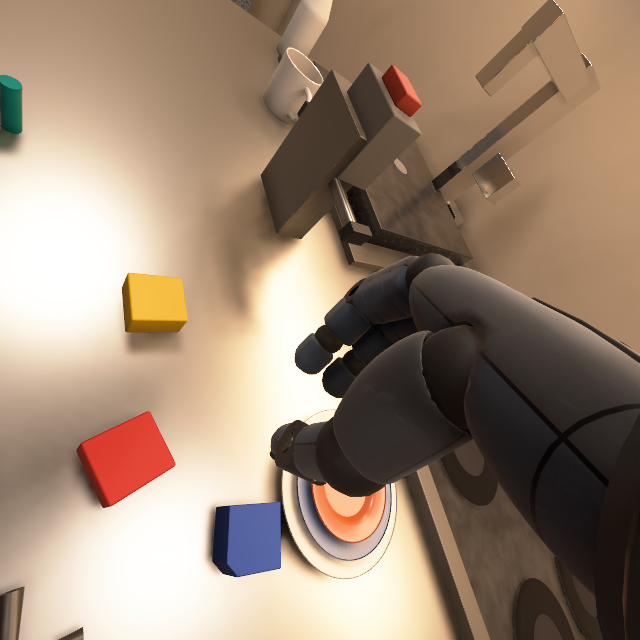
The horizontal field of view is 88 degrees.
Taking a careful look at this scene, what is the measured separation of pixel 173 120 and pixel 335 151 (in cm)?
25.3

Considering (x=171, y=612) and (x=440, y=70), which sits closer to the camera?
(x=171, y=612)

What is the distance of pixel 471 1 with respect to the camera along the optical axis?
1035 mm

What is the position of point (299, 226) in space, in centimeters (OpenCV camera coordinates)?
(-3.2, -14.4, 50.7)

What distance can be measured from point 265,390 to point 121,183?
0.954ft

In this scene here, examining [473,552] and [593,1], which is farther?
[593,1]

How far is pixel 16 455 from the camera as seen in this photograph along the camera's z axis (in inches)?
9.17

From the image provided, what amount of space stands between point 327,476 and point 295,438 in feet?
0.09

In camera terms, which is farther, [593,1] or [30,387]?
[593,1]

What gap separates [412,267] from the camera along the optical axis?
11.6 cm

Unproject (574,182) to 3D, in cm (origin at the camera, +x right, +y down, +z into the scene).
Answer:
(64.2, -34.7, 82.9)

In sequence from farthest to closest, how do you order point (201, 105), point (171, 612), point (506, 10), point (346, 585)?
1. point (506, 10)
2. point (201, 105)
3. point (346, 585)
4. point (171, 612)

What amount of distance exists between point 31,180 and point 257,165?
0.32 metres

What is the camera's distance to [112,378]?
29.0cm

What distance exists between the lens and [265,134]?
0.61 meters

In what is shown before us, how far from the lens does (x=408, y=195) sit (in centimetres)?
75.0

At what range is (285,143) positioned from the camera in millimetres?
494

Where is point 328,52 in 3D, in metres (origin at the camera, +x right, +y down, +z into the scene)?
(0.040, -1.250, 1.537)

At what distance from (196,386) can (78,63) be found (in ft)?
1.44

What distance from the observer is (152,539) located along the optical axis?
0.26 m

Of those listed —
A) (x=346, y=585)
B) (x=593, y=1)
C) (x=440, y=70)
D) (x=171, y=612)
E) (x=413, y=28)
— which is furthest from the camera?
(x=413, y=28)

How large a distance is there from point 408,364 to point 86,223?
383 mm

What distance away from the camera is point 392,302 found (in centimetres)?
12.7
